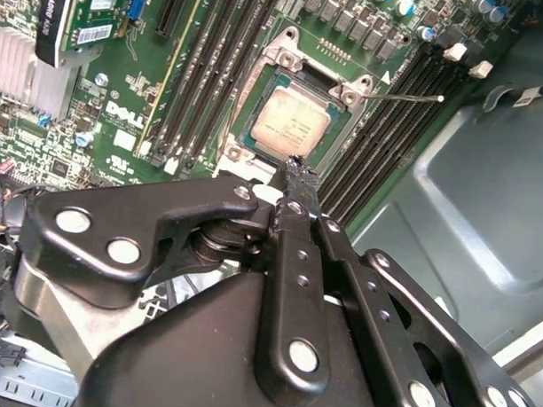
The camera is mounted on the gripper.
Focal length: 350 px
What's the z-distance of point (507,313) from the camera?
approx. 5.5 inches
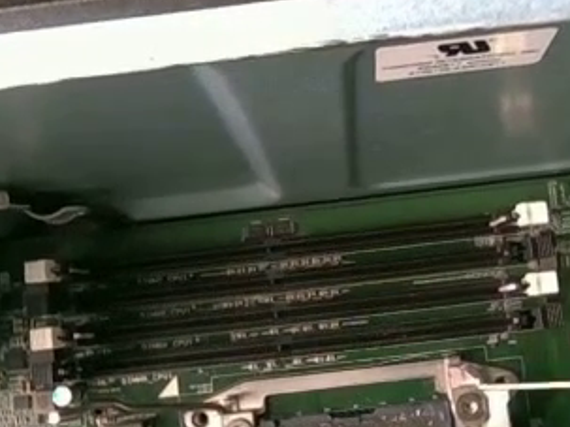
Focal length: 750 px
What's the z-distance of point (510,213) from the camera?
approx. 8.9 inches
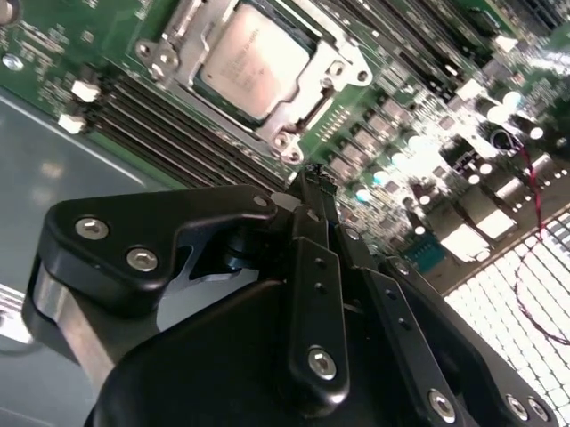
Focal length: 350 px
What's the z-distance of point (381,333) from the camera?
approx. 3.1 inches
